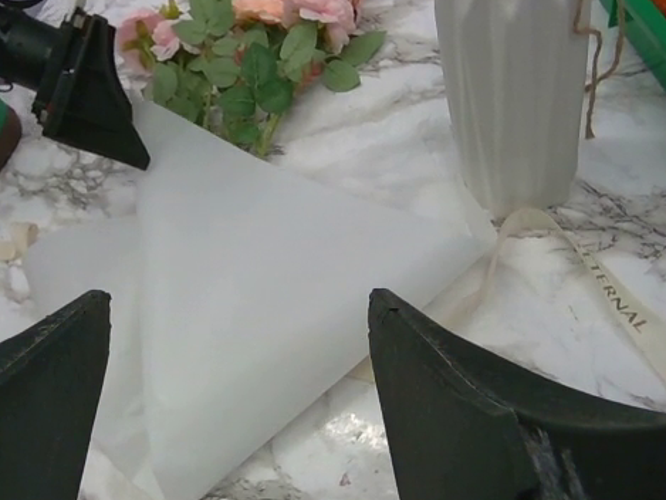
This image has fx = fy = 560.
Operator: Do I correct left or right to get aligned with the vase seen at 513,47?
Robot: In this image, the vase seen at 513,47 sits on the gripper's right.
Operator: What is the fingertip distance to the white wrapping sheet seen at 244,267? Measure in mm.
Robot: The separation between the fingertips and the white wrapping sheet seen at 244,267 measures 287 mm.
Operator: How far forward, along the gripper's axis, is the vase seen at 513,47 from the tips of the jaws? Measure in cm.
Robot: Along where the gripper points, the separation between its tips and the vase seen at 513,47 is 17.5 cm.
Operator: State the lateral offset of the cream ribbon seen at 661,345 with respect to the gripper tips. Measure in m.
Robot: Laterally, the cream ribbon seen at 661,345 lies away from the gripper tips by 0.258 m to the right.
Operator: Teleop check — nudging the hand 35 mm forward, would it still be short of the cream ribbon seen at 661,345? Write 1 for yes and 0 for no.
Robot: 1
